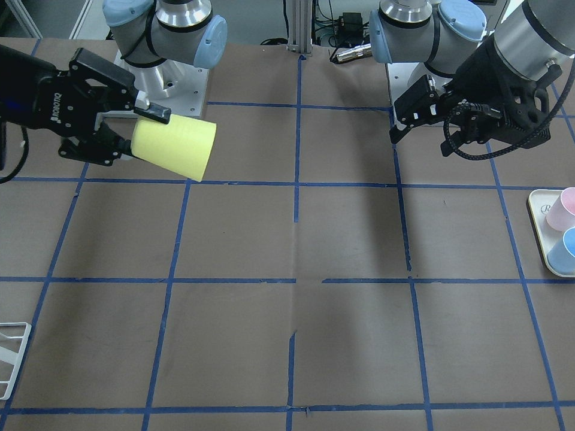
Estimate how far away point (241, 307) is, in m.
0.82
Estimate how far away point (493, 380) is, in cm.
77.3
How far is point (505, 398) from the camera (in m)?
0.76
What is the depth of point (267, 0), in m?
2.36
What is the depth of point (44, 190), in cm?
93.0
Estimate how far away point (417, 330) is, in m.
0.81
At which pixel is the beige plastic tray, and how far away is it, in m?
(574, 240), 0.873 m
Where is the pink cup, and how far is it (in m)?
(572, 205), 0.922 m
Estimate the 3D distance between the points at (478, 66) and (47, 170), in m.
0.95
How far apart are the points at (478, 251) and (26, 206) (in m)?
0.98
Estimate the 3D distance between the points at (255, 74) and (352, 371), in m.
0.81
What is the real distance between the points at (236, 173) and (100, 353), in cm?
46.0
